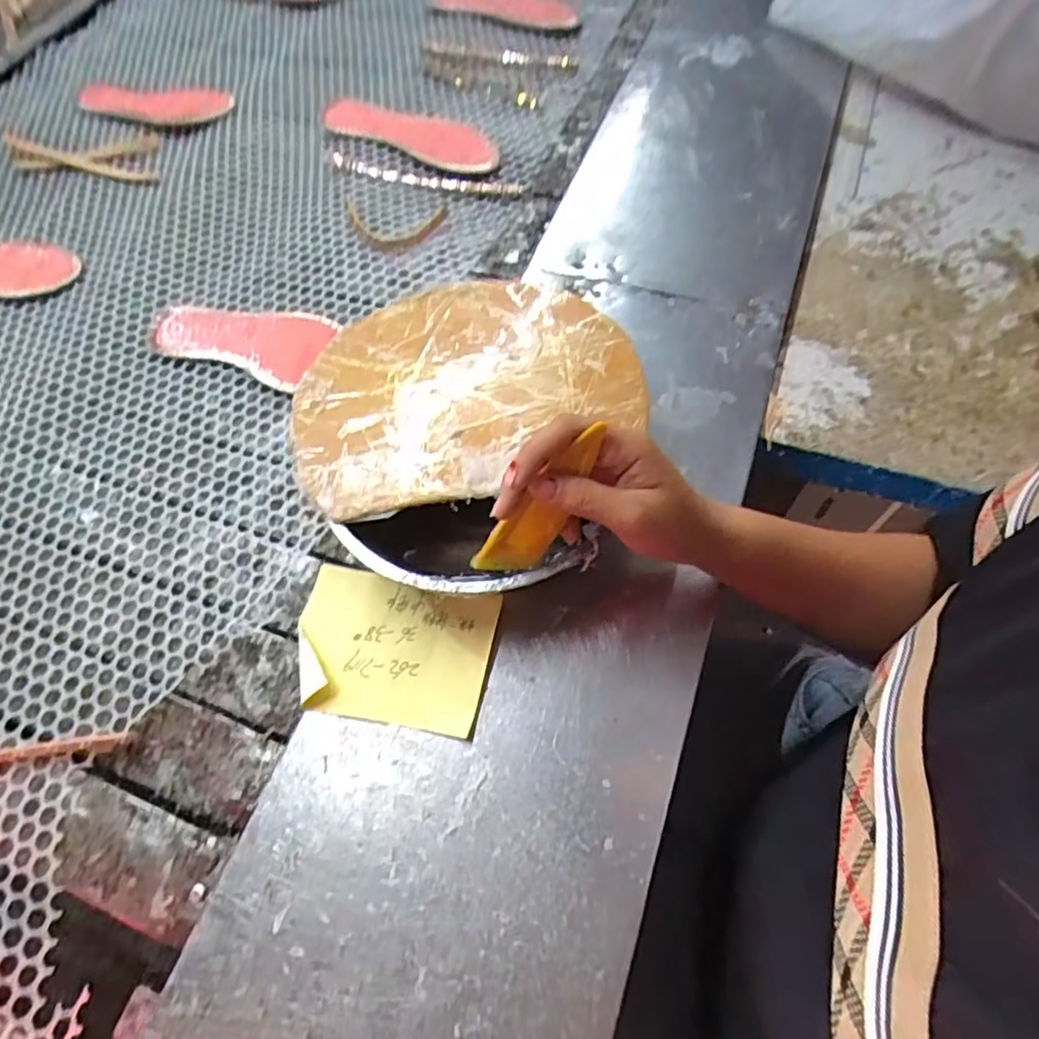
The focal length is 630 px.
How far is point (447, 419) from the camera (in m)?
0.423
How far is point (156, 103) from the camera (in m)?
0.815
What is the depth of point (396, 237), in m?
0.645
